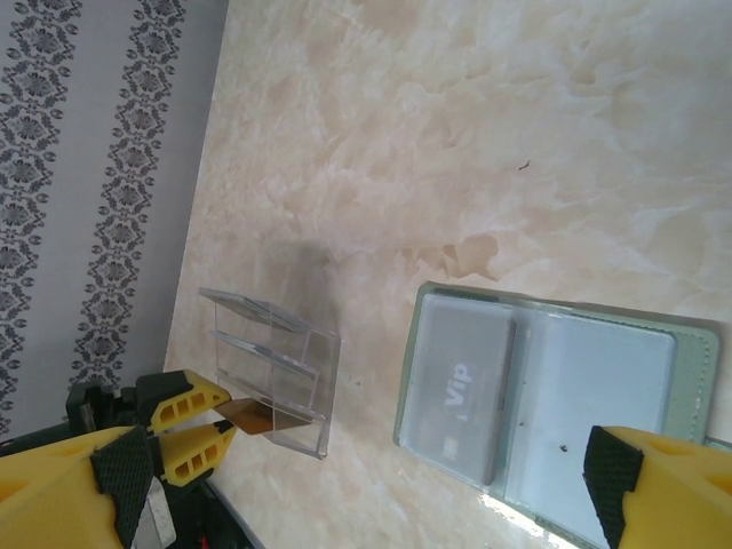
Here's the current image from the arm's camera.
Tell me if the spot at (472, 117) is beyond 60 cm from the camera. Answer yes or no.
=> No
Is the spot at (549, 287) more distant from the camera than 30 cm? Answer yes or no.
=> No
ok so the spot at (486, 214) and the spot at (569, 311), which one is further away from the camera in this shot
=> The spot at (486, 214)
